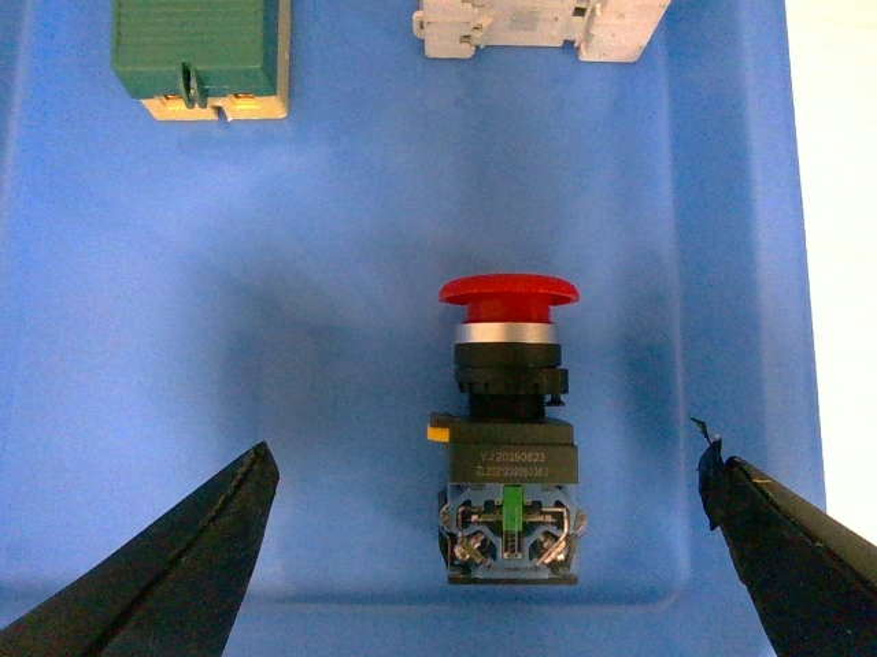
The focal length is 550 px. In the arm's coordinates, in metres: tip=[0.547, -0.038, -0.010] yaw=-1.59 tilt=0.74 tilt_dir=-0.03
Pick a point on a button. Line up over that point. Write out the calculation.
Button: at (507, 424)
Spot straight below the gripper: (470, 452)
Gap right in the picture ≈ 0.009 m
Gap up in the picture ≈ 0.007 m
Picture right, in the arm's axes = (cos(yaw), sin(yaw)) = (cos(-1.59), sin(-1.59)) = (-0.019, -1.000)
Picture up, in the arm's axes = (-sin(yaw), cos(yaw)) = (1.000, -0.019)
Move = gap right * picture right + gap up * picture up = 0.009 * (-0.019, -1.000) + 0.007 * (1.000, -0.019) = (0.007, -0.009) m
Target = tip + move = (0.547, -0.038) + (0.007, -0.009) = (0.554, -0.047) m
Distance to move = sqrt(0.007^2 + (-0.009)^2) = 0.011 m
Lined up before the move (within 0.02 m)? 0.011 < 0.02, so yes
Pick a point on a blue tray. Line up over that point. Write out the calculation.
Blue tray: at (274, 342)
Spot straight below the gripper: (470, 452)
Gap right in the picture ≈ -0.059 m
Gap up in the picture ≈ 0.033 m
Picture right, in the arm's axes = (cos(yaw), sin(yaw)) = (cos(-1.59), sin(-1.59)) = (-0.019, -1.000)
Picture up, in the arm's axes = (-sin(yaw), cos(yaw)) = (1.000, -0.019)
Move = gap right * picture right + gap up * picture up = -0.059 * (-0.019, -1.000) + 0.033 * (1.000, -0.019) = (0.034, 0.058) m
Target = tip + move = (0.547, -0.038) + (0.034, 0.058) = (0.581, 0.020) m
Distance to move = sqrt(0.034^2 + 0.058^2) = 0.067 m
Lined up before the move (within 0.02 m)? 0.067 >= 0.02, so no
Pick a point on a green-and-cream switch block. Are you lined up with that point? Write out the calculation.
Green-and-cream switch block: at (199, 55)
Spot straight below the gripper: (470, 452)
Gap right in the picture ≈ -0.076 m
Gap up in the picture ≈ 0.106 m
Picture right, in the arm's axes = (cos(yaw), sin(yaw)) = (cos(-1.59), sin(-1.59)) = (-0.019, -1.000)
Picture up, in the arm's axes = (-sin(yaw), cos(yaw)) = (1.000, -0.019)
Move = gap right * picture right + gap up * picture up = -0.076 * (-0.019, -1.000) + 0.106 * (1.000, -0.019) = (0.107, 0.074) m
Target = tip + move = (0.547, -0.038) + (0.107, 0.074) = (0.654, 0.036) m
Distance to move = sqrt(0.107^2 + 0.074^2) = 0.130 m
Lined up (within 0.02 m)? 0.130 >= 0.02, so no
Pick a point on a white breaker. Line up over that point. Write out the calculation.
White breaker: at (541, 25)
Spot straight below the gripper: (470, 452)
Gap right in the picture ≈ 0.023 m
Gap up in the picture ≈ 0.135 m
Picture right, in the arm's axes = (cos(yaw), sin(yaw)) = (cos(-1.59), sin(-1.59)) = (-0.019, -1.000)
Picture up, in the arm's axes = (-sin(yaw), cos(yaw)) = (1.000, -0.019)
Move = gap right * picture right + gap up * picture up = 0.023 * (-0.019, -1.000) + 0.135 * (1.000, -0.019) = (0.135, -0.026) m
Target = tip + move = (0.547, -0.038) + (0.135, -0.026) = (0.682, -0.064) m
Distance to move = sqrt(0.135^2 + (-0.026)^2) = 0.137 m
Lined up before the move (within 0.02 m)? 0.137 >= 0.02, so no
